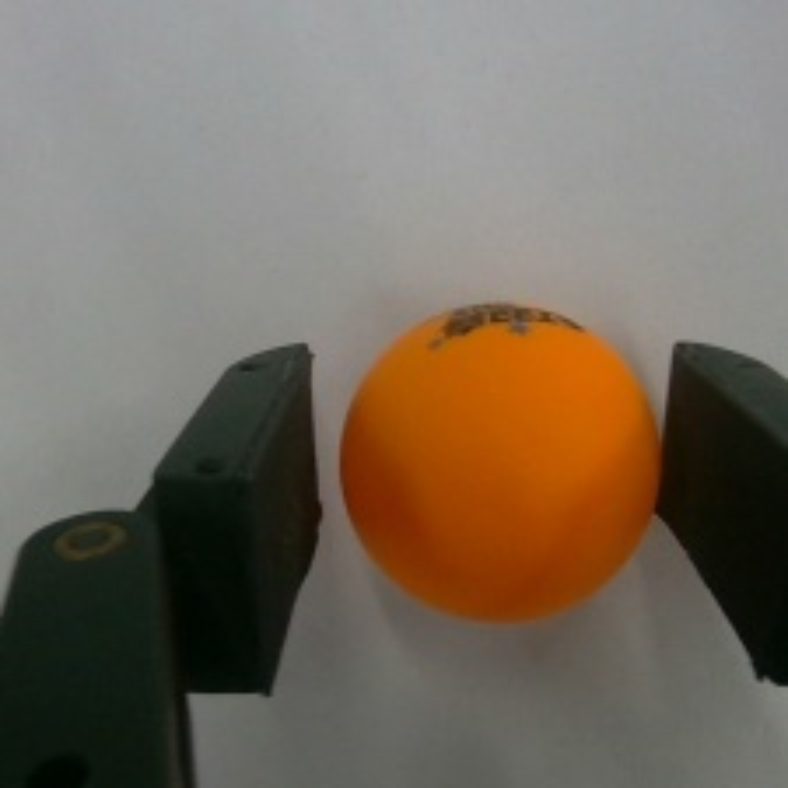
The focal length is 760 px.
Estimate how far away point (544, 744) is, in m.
0.119
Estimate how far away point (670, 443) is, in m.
0.098
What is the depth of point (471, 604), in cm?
8.7
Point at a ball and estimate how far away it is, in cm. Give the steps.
Pixel: (502, 432)
Opposite edges: (341, 464), (656, 464)
Size in pixels = 656 - 341 = 315 px
Physical size ~ 3.7 cm
Depth = focal length * physical size / size in pixels = 760 * 3.7 / 315 = 8.9 cm
